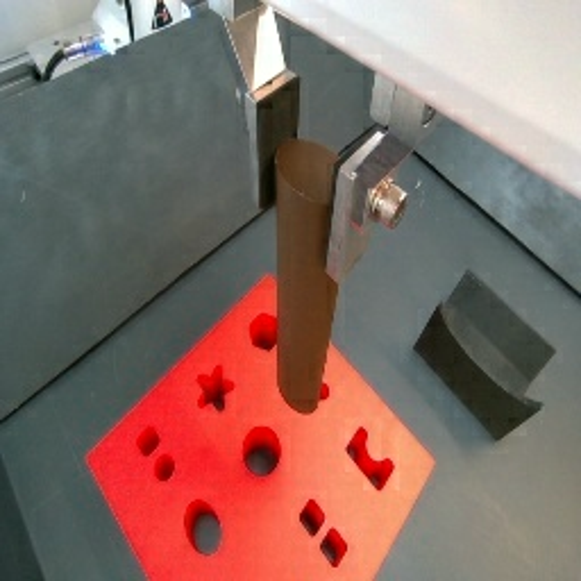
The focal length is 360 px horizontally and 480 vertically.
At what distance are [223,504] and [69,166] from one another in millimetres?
308

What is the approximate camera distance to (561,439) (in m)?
0.405

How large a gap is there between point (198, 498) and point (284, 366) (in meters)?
0.151

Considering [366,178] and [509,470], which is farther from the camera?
[509,470]

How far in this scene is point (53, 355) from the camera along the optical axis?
392mm

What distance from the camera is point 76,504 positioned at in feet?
1.133

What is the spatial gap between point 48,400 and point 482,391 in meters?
0.476

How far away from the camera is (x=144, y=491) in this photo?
309 millimetres

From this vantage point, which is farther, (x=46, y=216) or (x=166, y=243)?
(x=166, y=243)

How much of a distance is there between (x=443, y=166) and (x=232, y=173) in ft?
1.144

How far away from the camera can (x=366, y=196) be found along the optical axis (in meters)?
0.113

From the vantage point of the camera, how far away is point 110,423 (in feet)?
1.251

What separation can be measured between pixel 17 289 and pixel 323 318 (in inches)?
13.68

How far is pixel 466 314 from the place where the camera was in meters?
0.465

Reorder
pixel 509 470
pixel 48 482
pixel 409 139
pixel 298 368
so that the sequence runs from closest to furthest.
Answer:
pixel 409 139
pixel 298 368
pixel 48 482
pixel 509 470

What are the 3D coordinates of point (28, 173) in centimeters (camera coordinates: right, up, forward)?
(-26.2, 9.2, 36.1)

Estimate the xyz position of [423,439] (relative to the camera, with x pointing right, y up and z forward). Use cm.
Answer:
(15.6, -12.3, 39.6)

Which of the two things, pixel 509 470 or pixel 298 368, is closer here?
pixel 298 368

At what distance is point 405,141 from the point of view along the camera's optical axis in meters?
0.105

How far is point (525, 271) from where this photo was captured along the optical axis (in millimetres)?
513

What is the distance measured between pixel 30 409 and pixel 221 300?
8.94 inches

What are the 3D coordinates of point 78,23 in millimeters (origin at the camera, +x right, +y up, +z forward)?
(-414, 407, 709)

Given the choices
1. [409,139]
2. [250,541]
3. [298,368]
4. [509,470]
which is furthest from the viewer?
[509,470]
